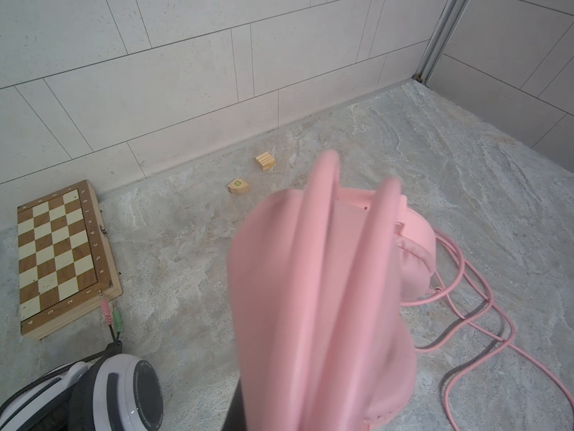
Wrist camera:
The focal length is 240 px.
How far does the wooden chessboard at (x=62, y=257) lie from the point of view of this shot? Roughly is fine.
Looking through the camera, the wooden chessboard at (x=62, y=257) is about 0.33 metres away.
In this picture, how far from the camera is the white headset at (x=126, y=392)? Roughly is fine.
The depth of the white headset at (x=126, y=392) is 0.21 metres.
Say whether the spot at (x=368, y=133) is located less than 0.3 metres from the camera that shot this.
no
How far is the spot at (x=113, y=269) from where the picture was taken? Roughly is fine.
The distance between the lens and the spot at (x=113, y=269) is 0.35 metres.
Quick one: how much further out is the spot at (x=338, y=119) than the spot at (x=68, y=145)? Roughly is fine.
How much farther the spot at (x=338, y=119) is than the spot at (x=68, y=145) from the camera: 0.23 metres.
